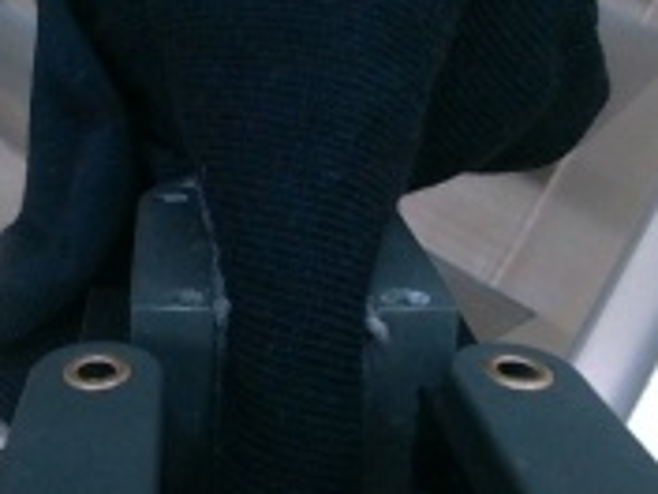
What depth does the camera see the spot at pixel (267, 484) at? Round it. Maybe 8 centimeters.
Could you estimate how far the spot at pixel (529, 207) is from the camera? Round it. About 20 centimeters.
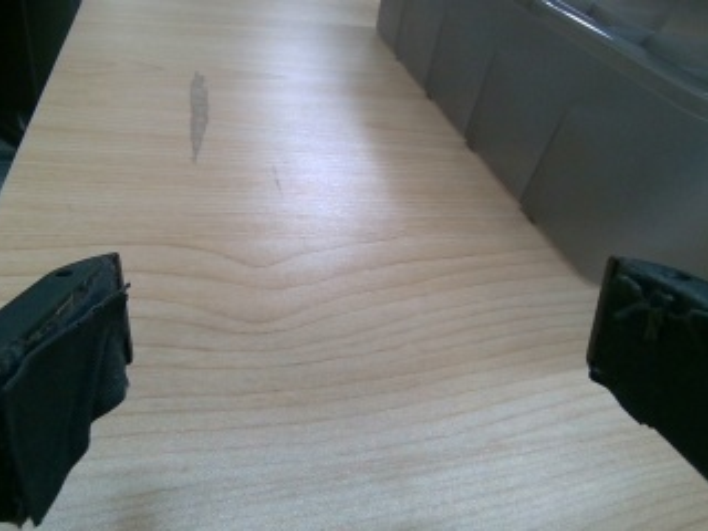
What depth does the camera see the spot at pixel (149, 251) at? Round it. Maybe 16 centimeters.
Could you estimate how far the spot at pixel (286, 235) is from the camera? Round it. About 18 centimeters.
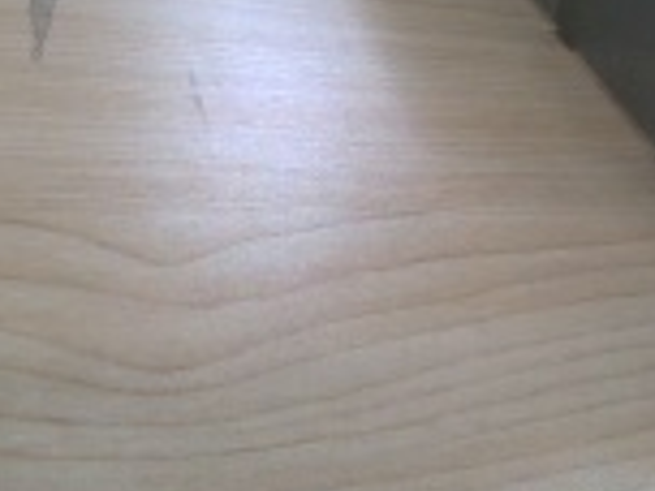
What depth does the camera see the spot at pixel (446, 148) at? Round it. Maybe 22 centimeters.
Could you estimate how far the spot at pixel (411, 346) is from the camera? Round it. About 17 centimeters.
